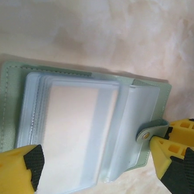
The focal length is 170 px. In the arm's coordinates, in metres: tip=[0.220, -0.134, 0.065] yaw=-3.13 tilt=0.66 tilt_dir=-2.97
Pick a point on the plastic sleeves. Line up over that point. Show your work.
Plastic sleeves: pixel (71, 117)
Where the gripper would land: (76, 120)
Error right in the image ≈ -0.004 m
Error up in the image ≈ 0.004 m
Image right, in the arm's axes = (cos(yaw), sin(yaw)) = (cos(-3.13), sin(-3.13)) = (-1.000, -0.012)
Image up, in the arm's axes = (-sin(yaw), cos(yaw)) = (0.012, -1.000)
Move = error right × image right + error up × image up = -0.004 × (-1.000, -0.012) + 0.004 × (0.012, -1.000) = (0.004, -0.004) m
Target = tip + move = (0.220, -0.134) + (0.004, -0.004) = (0.224, -0.138) m
Length of the move = √(0.004² + (-0.004)²) = 0.006 m
Lined up already (within 0.02 m)? 0.006 < 0.02, so yes
